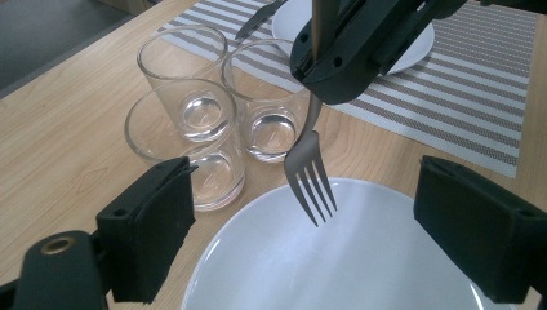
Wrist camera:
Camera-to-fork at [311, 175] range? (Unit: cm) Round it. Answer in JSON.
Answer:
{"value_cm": 15}
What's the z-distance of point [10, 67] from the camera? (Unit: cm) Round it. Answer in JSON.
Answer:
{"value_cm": 132}
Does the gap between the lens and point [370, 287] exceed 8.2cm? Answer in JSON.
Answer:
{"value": true}
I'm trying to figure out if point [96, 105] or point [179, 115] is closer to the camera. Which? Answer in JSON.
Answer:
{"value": "point [179, 115]"}
